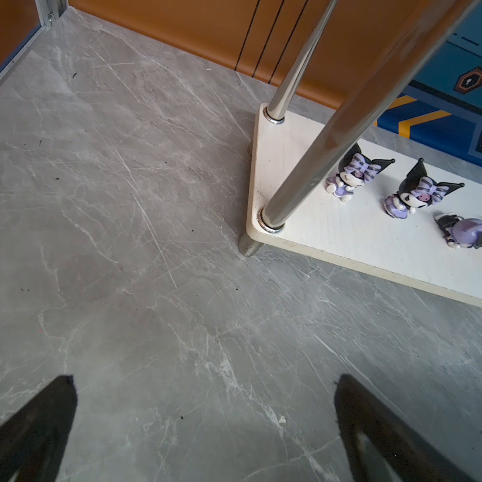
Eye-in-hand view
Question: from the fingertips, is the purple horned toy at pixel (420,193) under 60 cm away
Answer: Yes.

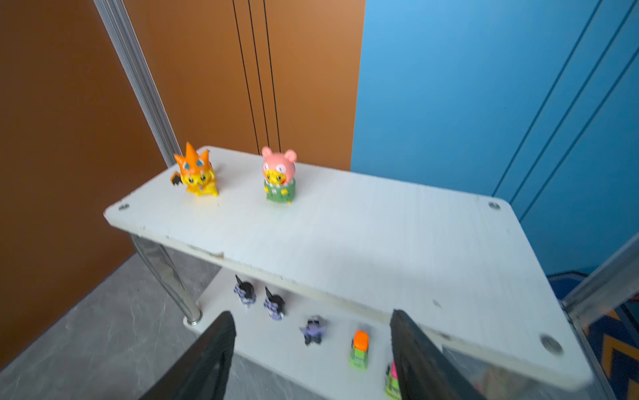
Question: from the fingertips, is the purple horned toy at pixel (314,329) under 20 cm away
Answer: No.

